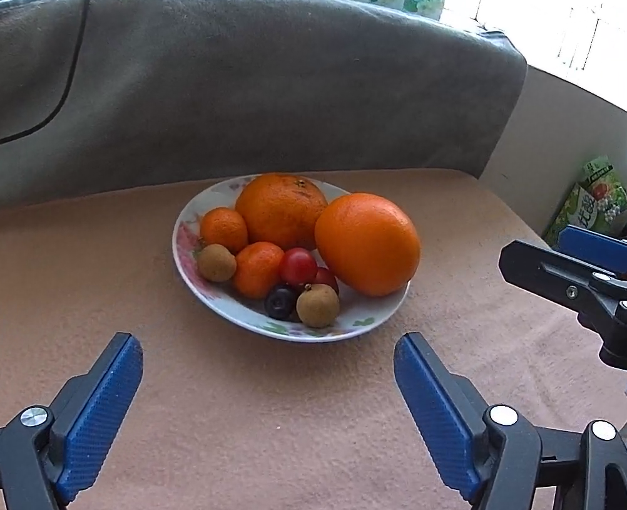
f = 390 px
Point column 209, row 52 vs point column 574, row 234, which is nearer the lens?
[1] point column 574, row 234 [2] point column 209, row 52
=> 1
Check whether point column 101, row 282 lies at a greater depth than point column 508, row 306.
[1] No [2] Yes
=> 1
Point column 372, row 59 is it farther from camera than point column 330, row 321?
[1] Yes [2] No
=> 1
